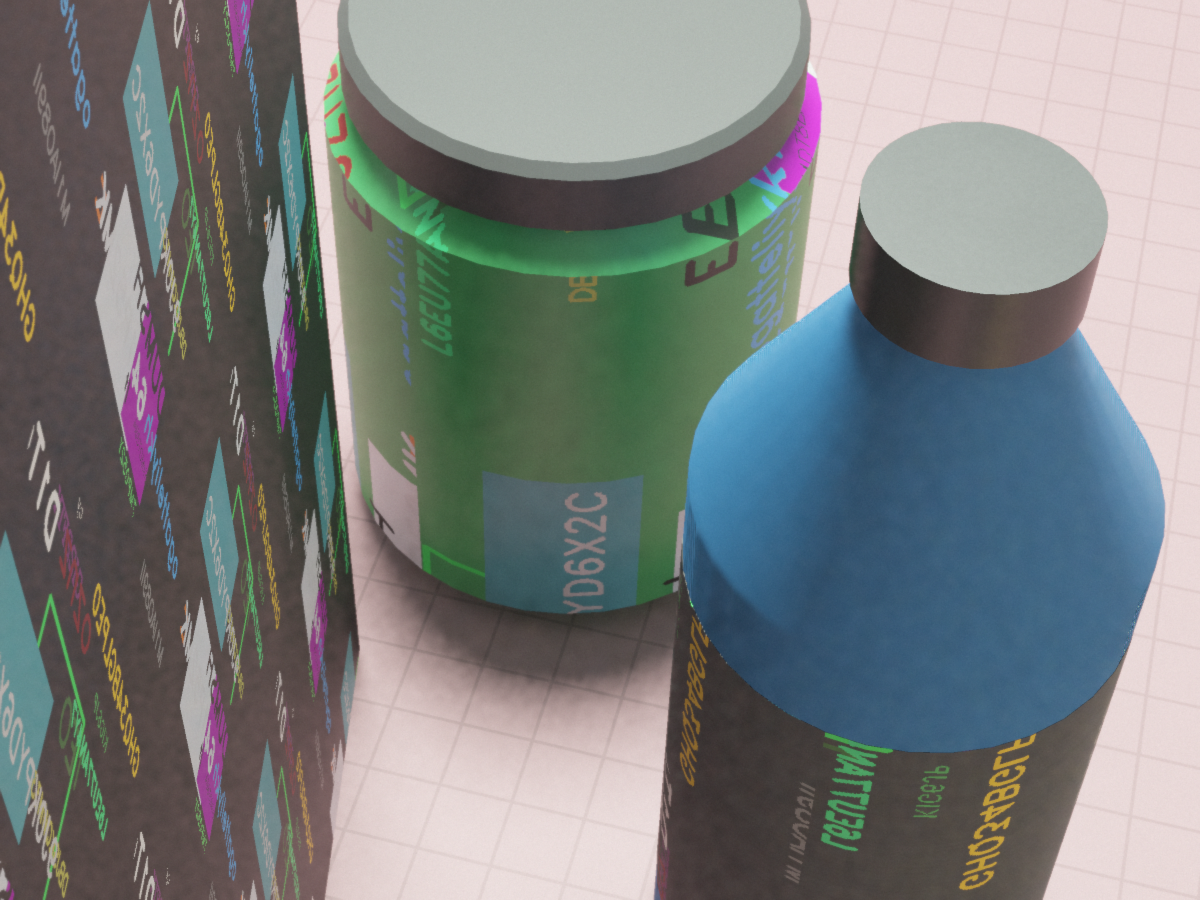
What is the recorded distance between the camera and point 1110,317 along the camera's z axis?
0.509m

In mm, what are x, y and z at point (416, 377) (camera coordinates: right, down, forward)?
(-32, -13, 408)

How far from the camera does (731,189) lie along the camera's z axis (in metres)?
0.379

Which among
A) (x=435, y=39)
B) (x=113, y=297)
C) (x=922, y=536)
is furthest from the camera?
(x=435, y=39)

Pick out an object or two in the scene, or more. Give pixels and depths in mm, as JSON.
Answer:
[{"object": "bottle", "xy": [911, 553], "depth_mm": 293}]

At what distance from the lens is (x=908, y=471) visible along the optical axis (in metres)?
0.290

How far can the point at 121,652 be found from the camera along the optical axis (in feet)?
0.766

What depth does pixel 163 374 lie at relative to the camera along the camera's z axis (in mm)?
247

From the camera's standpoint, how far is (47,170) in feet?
0.639

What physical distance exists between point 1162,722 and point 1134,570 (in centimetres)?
14.3

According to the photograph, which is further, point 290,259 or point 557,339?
point 557,339

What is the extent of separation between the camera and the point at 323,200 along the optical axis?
527 mm

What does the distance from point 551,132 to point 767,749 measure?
107 mm

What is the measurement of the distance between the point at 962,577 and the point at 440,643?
174 mm

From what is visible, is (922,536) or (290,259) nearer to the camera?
(922,536)

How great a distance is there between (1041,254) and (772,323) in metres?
0.140

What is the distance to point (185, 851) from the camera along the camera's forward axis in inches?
10.80

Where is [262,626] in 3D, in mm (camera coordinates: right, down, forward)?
(-47, 25, 324)
